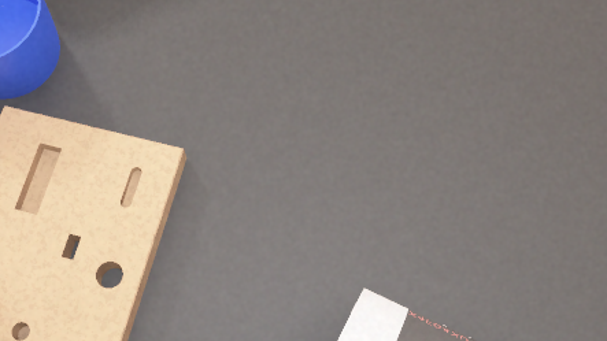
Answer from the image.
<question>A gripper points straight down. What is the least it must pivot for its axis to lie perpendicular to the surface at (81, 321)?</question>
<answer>0 deg.</answer>
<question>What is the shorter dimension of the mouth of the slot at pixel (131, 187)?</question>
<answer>0.4 centimetres.</answer>
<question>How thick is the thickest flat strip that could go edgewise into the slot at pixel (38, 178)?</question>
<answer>0.9 centimetres.</answer>
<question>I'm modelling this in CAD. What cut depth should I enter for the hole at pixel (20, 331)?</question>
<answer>0.8 centimetres.</answer>
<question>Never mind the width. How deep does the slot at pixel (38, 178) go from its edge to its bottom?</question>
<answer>0.6 centimetres.</answer>
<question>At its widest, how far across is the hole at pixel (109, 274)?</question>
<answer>1.0 centimetres.</answer>
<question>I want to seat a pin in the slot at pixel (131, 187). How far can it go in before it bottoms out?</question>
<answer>0.4 centimetres.</answer>
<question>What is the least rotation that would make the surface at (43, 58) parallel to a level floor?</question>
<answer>87 deg.</answer>
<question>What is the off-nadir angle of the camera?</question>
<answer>21 deg.</answer>
